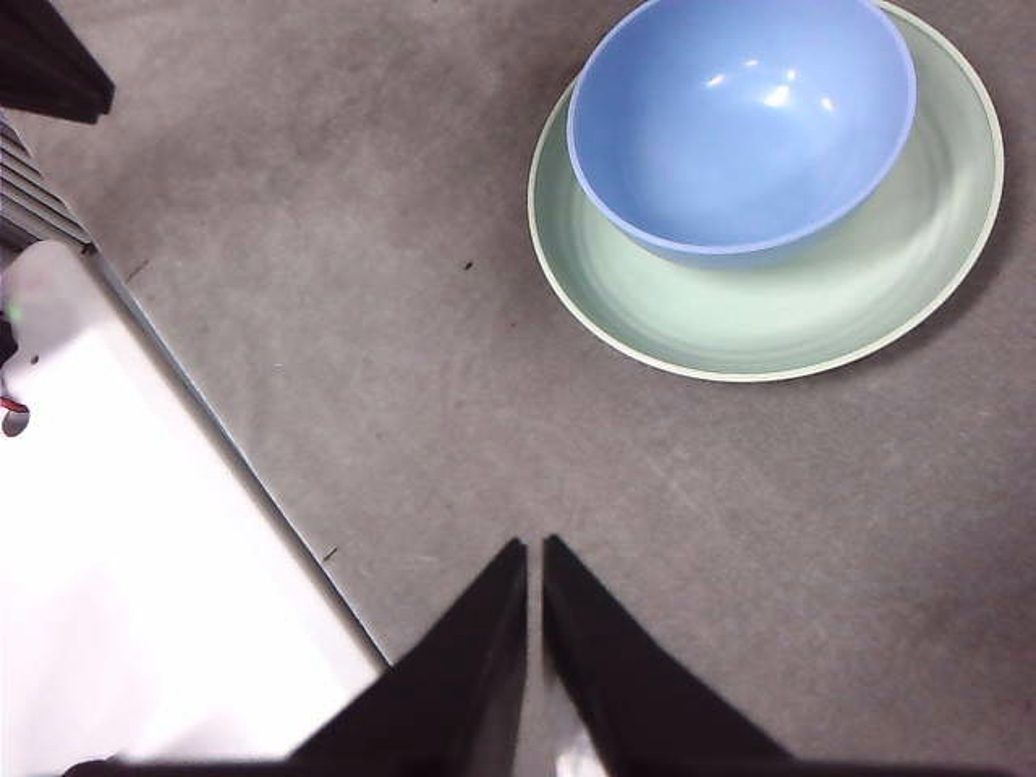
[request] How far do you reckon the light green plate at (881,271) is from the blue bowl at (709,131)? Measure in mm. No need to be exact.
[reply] 106
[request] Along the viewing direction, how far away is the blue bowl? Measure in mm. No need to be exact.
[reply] 353
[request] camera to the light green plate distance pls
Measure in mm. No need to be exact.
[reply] 309
